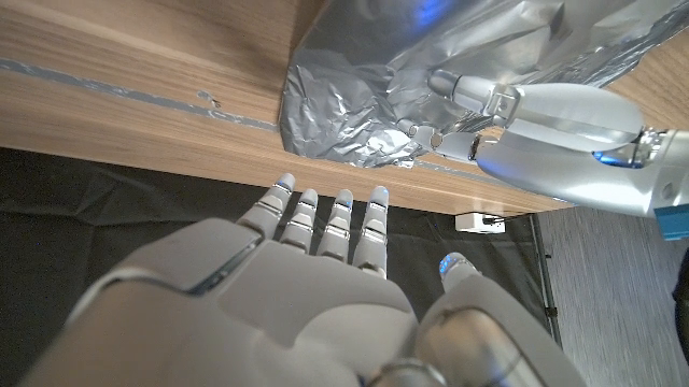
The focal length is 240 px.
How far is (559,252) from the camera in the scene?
4.944 ft

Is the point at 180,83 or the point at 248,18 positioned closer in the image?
the point at 248,18

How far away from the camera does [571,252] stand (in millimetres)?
1513

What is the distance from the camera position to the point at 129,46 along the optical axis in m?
0.189

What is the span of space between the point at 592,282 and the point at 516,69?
196.1cm

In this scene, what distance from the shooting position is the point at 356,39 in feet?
0.562

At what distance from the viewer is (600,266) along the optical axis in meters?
1.508

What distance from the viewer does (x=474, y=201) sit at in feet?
1.989

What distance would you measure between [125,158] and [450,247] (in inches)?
31.88

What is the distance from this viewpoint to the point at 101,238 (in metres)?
0.411

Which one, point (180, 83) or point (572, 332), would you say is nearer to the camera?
point (180, 83)

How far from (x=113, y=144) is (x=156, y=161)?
6.2cm

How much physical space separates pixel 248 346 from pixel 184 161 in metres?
0.449

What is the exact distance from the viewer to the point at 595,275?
1.488 m

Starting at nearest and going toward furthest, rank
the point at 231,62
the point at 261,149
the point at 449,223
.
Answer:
the point at 231,62 < the point at 261,149 < the point at 449,223

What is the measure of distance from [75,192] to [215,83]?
1.308 feet

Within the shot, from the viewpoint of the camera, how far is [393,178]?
0.465 metres

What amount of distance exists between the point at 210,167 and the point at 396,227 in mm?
477

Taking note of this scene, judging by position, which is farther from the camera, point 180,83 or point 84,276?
point 84,276

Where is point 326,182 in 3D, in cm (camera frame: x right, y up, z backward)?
(-4.6, 3.7, -49.2)

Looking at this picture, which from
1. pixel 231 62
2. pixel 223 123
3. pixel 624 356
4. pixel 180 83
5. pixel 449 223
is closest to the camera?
pixel 231 62

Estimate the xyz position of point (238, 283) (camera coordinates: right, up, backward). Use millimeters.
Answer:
(-28, -19, -60)

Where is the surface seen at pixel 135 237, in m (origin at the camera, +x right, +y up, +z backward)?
(-0.381, -0.058, -0.426)
